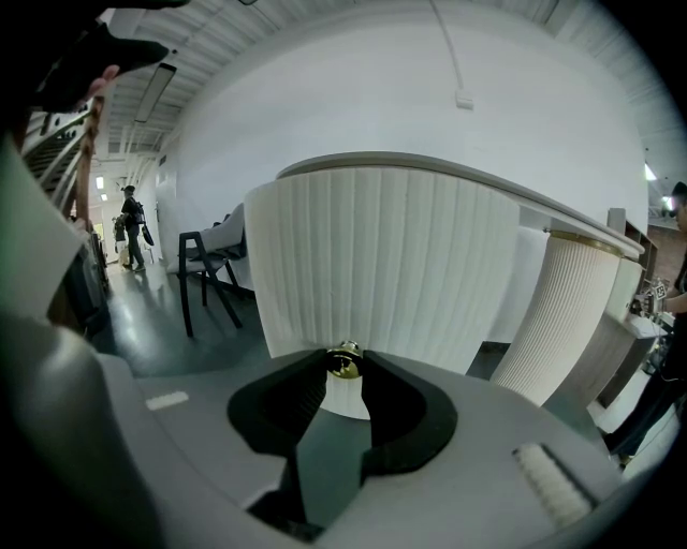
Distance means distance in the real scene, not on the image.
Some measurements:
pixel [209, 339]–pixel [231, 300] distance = 43.9 cm
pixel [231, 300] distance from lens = 115.1 cm
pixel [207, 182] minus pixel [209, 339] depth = 32.4 cm
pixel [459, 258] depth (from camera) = 9.2 cm
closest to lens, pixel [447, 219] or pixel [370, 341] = pixel [447, 219]
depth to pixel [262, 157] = 84.9 cm
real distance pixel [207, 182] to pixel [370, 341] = 184.6 cm
